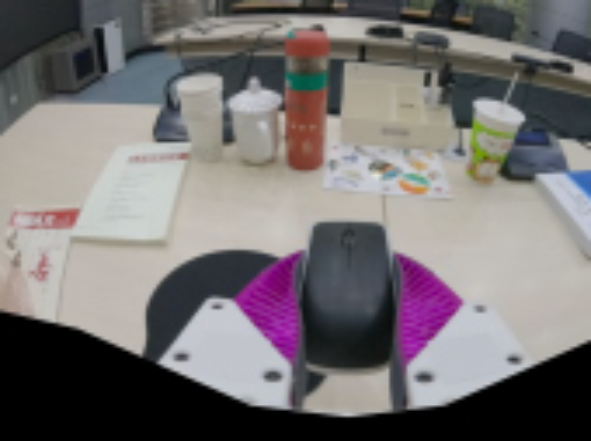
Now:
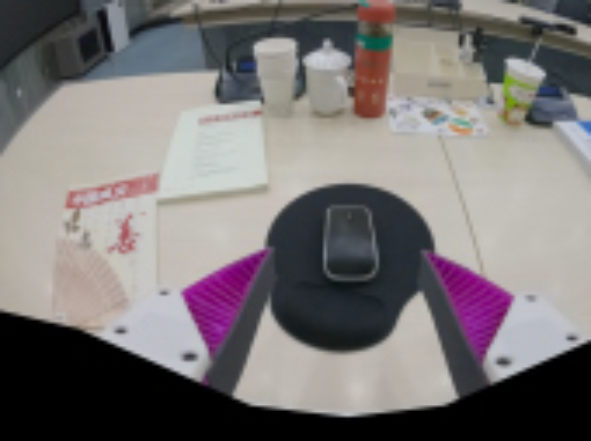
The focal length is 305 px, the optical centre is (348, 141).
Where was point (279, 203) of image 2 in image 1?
[171, 263]
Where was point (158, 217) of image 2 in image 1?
[68, 253]
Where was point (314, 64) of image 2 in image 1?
[236, 105]
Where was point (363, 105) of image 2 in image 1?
[295, 155]
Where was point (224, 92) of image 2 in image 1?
[161, 129]
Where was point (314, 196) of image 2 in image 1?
[207, 260]
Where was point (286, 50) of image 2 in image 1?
[209, 88]
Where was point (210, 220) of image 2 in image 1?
[107, 267]
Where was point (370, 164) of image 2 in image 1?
[284, 229]
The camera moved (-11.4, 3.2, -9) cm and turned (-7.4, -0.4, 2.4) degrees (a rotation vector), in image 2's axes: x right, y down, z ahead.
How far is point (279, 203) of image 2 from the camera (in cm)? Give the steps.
Match in image 1: (171, 263)
Lens distortion: too large to triangulate
Depth ≈ 41.9 cm
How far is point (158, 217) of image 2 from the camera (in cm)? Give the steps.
Match in image 1: (68, 253)
Lens distortion: too large to triangulate
Depth ≈ 37.7 cm
